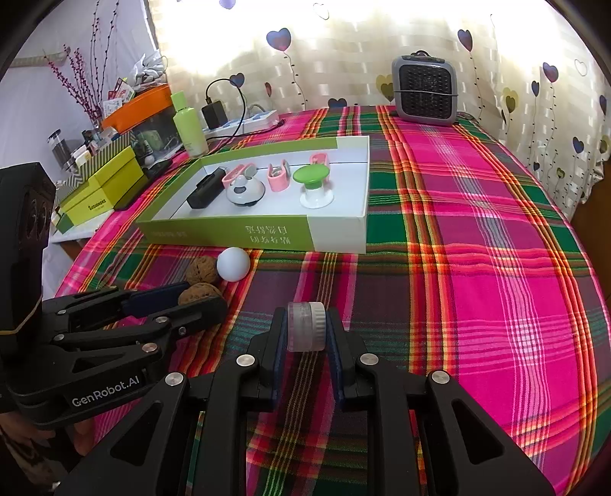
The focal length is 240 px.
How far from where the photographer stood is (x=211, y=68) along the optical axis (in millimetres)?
471

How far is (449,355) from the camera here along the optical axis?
10.4 centimetres

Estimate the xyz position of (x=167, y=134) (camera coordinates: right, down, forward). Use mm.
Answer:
(-410, -366, 554)

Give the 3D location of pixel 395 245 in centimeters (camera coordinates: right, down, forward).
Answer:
(6.8, -0.8, 16.6)

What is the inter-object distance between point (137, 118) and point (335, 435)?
2.494 feet

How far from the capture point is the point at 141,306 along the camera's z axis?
0.436 feet

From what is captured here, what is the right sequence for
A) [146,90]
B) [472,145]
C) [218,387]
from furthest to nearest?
[146,90]
[472,145]
[218,387]

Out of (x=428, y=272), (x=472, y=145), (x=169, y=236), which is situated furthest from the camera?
(x=472, y=145)

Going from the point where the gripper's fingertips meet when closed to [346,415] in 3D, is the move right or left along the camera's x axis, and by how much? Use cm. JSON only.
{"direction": "right", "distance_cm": 2.1}

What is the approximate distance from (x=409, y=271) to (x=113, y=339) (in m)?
0.177

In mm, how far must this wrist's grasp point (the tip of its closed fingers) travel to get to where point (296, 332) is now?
17

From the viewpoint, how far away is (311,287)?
158mm

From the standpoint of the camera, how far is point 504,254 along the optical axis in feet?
0.441

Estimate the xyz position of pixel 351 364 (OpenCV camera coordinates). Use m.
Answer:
(0.017, 0.038, 0.075)

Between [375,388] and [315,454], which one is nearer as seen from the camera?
[375,388]

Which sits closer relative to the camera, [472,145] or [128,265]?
[128,265]

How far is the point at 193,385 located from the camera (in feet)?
0.223

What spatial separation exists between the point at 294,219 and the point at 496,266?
15.3cm

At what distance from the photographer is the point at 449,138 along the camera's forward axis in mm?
285

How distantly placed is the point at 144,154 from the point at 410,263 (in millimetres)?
746

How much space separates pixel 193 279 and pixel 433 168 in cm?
26.8

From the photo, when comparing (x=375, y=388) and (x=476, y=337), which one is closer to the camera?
(x=375, y=388)

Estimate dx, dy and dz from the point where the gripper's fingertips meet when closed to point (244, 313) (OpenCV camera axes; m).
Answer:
(-0.041, 0.002, 0.025)

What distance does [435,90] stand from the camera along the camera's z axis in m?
0.276

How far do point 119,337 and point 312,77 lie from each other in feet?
2.026

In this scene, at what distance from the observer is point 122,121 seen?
44.5 centimetres

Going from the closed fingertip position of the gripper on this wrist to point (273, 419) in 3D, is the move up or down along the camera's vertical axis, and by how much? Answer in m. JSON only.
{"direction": "down", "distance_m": 0.051}
